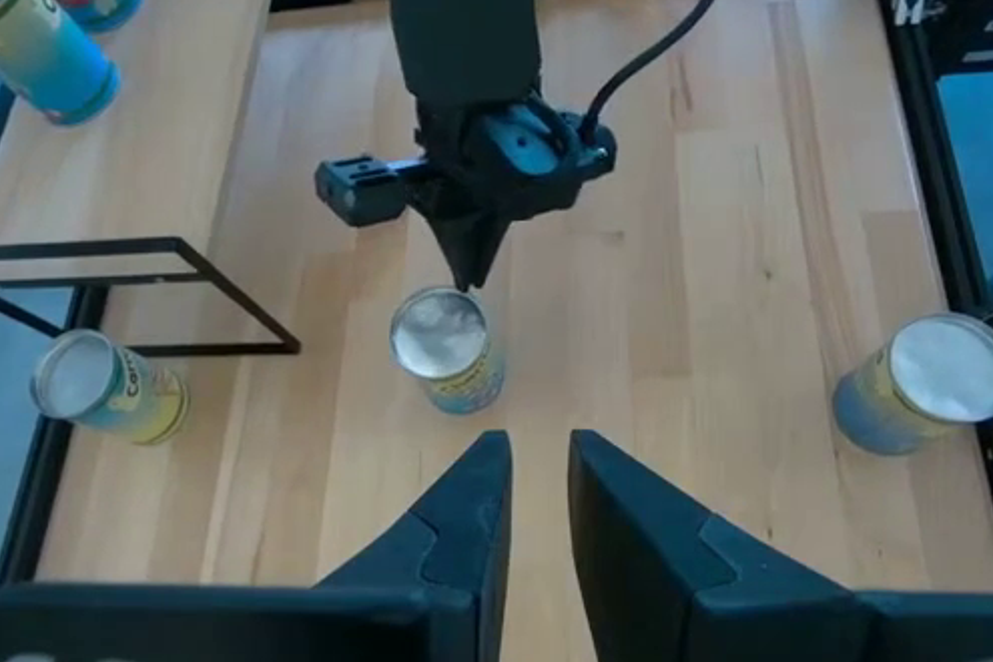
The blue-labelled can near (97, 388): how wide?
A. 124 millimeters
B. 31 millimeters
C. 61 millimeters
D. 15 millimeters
C
